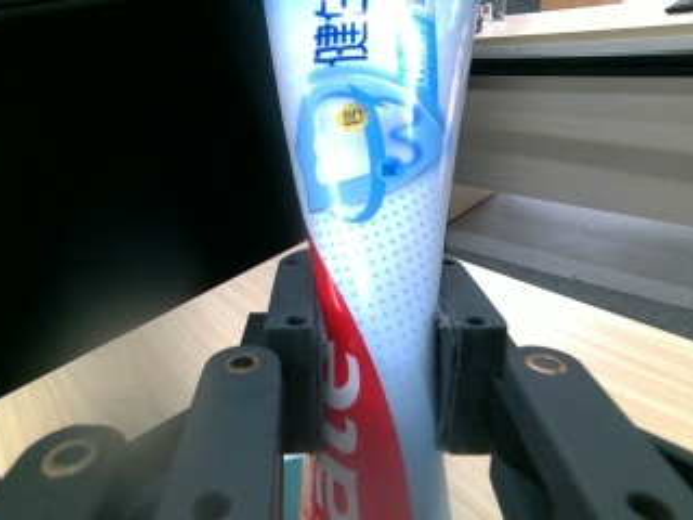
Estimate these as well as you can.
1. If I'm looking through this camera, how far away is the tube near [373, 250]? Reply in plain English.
About 0.081m from the camera.
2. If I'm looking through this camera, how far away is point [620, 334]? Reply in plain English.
About 0.388m from the camera.
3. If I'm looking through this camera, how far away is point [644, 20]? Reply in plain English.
About 1.116m from the camera.
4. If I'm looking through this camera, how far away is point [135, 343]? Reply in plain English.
About 0.475m from the camera.
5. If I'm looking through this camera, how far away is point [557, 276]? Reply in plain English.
About 1.522m from the camera.
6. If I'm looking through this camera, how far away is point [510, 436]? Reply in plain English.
About 0.072m from the camera.
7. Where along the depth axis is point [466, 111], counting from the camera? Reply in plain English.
1.527m, roughly.
